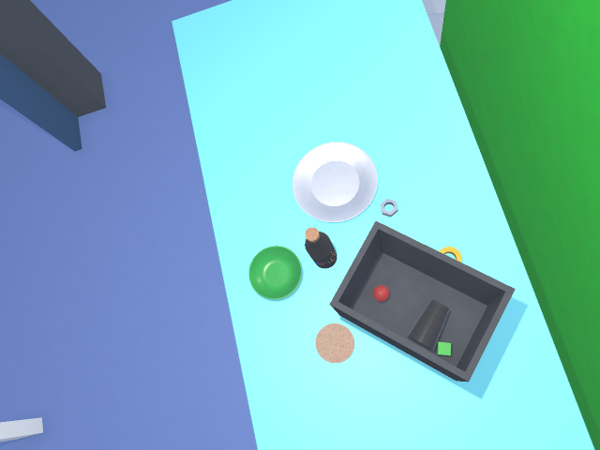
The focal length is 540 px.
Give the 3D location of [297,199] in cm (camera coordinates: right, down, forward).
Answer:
(-0.6, -6.7, 139.0)

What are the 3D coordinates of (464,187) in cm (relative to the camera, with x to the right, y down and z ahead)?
(40.7, -9.4, 134.5)

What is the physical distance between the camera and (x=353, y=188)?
54.61 inches

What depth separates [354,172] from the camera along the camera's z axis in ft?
4.590

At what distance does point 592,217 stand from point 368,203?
0.508 metres

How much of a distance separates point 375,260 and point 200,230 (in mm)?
1237

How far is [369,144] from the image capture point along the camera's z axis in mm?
1417

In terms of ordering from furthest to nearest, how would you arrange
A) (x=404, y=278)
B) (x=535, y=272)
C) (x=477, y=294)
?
(x=535, y=272) > (x=404, y=278) > (x=477, y=294)

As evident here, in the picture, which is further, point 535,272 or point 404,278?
point 535,272

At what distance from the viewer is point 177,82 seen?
102.70 inches

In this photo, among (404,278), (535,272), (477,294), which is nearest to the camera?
(477,294)

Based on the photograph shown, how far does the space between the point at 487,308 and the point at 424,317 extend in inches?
5.52

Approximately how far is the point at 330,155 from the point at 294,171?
103 millimetres

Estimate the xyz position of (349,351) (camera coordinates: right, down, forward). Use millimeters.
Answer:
(117, 300, 1281)

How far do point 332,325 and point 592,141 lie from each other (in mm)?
697

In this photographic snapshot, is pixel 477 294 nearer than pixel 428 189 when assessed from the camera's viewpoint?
Yes

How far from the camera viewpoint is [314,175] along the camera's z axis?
4.642ft

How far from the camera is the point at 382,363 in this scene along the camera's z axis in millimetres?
1265

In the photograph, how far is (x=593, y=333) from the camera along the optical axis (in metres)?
1.441

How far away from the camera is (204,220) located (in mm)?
2387

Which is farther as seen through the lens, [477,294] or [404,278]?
[404,278]

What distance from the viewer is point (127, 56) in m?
2.701

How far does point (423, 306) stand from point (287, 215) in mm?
409
